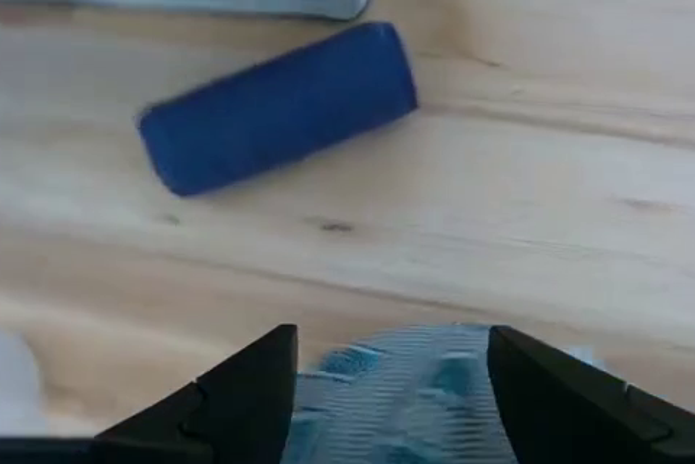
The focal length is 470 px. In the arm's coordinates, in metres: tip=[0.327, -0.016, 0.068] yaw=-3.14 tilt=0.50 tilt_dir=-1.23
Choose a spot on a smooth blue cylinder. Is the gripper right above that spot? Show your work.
Smooth blue cylinder: pixel (280, 106)
Spot straight below the gripper: (412, 330)
Offset right in the image ≈ -0.048 m
Offset up in the image ≈ 0.084 m
Image right, in the arm's axes = (cos(yaw), sin(yaw)) = (cos(-3.14), sin(-3.14)) = (-1.000, -0.002)
Image up, in the arm's axes = (-sin(yaw), cos(yaw)) = (0.002, -1.000)
Move = offset right * image right + offset up * image up = -0.048 * (-1.000, -0.002) + 0.084 * (0.002, -1.000) = (0.048, -0.084) m
Target = tip + move = (0.327, -0.016) + (0.048, -0.084) = (0.375, -0.100) m
Distance to move = sqrt(0.048^2 + (-0.084)^2) = 0.097 m
Lined up (within 0.02 m)? 0.097 >= 0.02, so no
